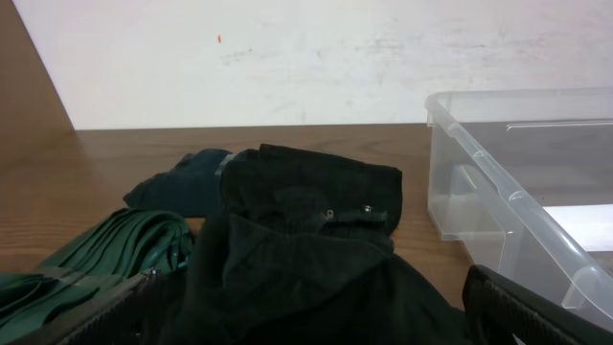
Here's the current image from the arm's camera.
The black garment at x=179, y=191 lies roughly 34.0 centimeters from the fingertips.
